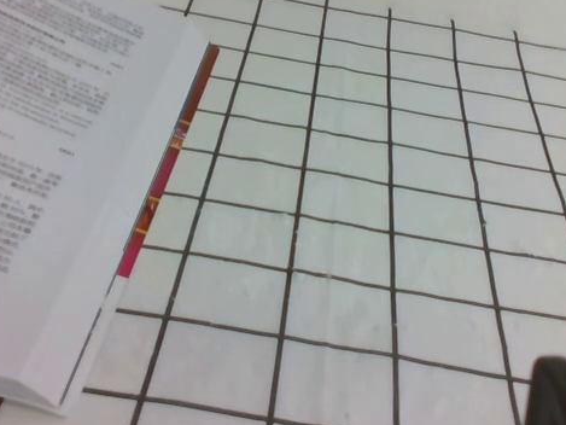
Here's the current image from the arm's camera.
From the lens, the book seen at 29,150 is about 348 millimetres away.
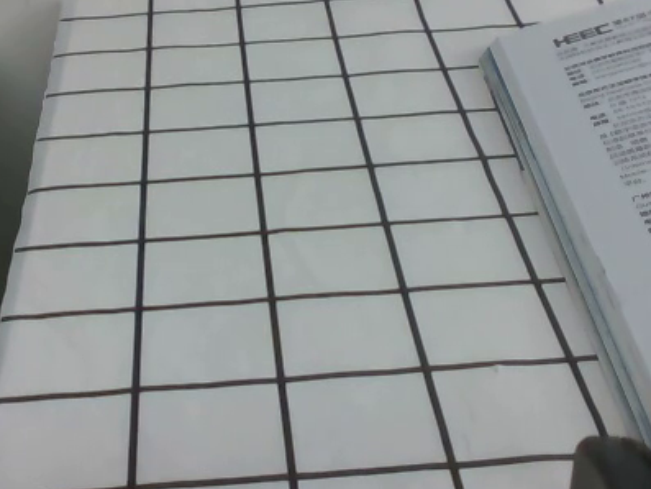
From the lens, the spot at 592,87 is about 477 millimetres away.
